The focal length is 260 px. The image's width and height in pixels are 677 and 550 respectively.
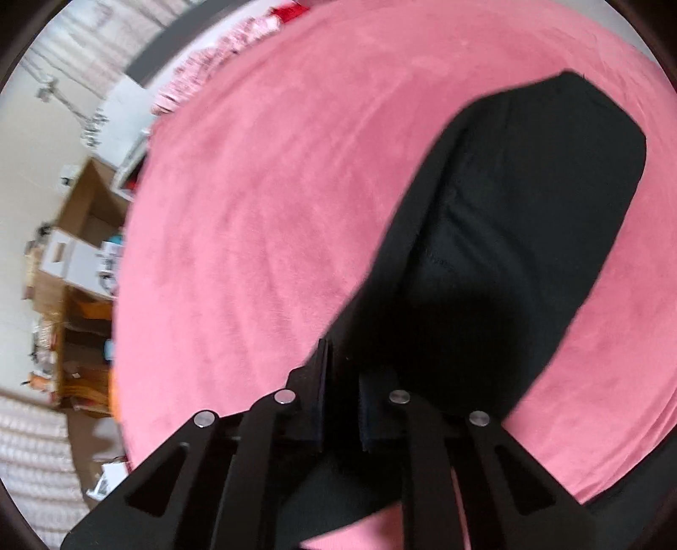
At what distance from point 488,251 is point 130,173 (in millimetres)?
1807

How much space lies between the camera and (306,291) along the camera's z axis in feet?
0.704

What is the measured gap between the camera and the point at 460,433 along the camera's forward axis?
0.219ft

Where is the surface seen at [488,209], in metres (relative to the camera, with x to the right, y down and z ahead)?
(0.102, -0.050, 0.151)

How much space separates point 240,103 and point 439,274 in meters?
0.519

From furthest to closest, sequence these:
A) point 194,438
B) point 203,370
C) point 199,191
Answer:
point 199,191, point 203,370, point 194,438

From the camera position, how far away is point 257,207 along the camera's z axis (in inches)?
10.64

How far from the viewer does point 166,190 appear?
42.4 centimetres

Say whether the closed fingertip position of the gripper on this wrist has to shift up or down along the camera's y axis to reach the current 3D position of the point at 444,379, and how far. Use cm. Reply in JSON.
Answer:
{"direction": "down", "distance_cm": 2.2}

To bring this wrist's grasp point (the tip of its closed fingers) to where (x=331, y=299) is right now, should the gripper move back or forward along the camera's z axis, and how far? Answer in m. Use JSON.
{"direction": "forward", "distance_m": 0.074}

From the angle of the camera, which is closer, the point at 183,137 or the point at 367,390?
the point at 367,390

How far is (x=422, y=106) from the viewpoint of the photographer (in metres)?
0.225

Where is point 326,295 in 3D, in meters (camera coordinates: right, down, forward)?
(-0.009, 0.010, 0.206)

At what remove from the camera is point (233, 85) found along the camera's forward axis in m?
0.493

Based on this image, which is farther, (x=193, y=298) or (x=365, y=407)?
(x=193, y=298)

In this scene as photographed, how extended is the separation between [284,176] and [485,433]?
28.5 cm

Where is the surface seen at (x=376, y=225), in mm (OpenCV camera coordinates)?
(31, -47, 206)

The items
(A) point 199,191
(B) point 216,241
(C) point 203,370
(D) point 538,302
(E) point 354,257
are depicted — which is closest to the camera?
(D) point 538,302

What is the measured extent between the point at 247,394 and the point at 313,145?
0.887 feet

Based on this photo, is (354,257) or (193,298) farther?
(193,298)

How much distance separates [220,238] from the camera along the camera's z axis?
0.282 meters

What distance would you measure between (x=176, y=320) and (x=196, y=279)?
63mm

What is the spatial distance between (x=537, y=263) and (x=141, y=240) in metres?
0.609

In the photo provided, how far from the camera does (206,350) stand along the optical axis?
24.6 centimetres

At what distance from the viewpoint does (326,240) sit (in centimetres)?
22.1

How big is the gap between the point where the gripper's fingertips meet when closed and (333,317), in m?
0.070

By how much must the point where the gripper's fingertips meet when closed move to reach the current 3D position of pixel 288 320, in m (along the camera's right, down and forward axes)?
(-0.043, -0.005, 0.085)
